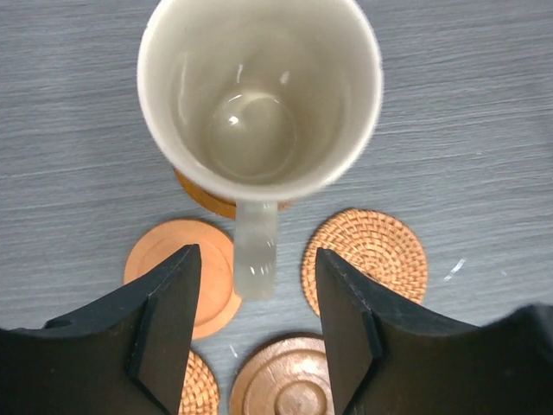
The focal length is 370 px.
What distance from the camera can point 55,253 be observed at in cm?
26.8

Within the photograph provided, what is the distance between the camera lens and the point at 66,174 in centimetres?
26.8

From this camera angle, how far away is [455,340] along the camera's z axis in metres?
0.044

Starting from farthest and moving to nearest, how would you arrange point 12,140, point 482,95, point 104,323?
1. point 482,95
2. point 12,140
3. point 104,323

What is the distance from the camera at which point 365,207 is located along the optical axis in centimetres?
29.3

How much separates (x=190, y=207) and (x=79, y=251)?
88 mm

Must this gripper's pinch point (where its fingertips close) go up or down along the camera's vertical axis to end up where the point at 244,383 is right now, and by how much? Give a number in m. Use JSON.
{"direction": "down", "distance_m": 0.113}

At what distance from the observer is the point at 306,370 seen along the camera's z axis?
28.2 centimetres

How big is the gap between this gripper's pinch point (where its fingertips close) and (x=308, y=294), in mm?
149

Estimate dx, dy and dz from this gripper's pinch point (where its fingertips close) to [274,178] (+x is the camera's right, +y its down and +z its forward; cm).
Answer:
(0.7, -3.9, 11.2)

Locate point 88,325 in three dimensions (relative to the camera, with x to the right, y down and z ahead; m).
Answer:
(-0.036, 0.023, 0.069)

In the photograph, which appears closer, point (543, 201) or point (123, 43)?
point (123, 43)

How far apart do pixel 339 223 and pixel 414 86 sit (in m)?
0.124

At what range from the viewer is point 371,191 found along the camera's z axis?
29.4 cm

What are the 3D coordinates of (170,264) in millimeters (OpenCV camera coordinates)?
(-34, 19, 120)

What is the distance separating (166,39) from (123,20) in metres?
0.176

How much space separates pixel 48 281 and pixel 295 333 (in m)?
0.189

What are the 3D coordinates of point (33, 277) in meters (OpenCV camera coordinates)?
(-0.180, 0.052, 0.267)

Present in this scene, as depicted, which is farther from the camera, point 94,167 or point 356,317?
point 94,167

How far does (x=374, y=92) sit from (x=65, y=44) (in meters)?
0.243

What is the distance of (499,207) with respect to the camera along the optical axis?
1.004 ft

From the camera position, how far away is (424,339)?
5.2 centimetres

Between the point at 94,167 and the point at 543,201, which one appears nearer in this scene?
the point at 94,167

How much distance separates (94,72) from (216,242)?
0.155 metres

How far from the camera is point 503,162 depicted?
1.003 ft

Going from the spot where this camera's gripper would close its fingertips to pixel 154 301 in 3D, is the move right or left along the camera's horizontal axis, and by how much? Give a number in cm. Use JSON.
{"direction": "left", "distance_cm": 2.1}

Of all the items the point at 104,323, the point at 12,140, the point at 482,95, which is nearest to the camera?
the point at 104,323
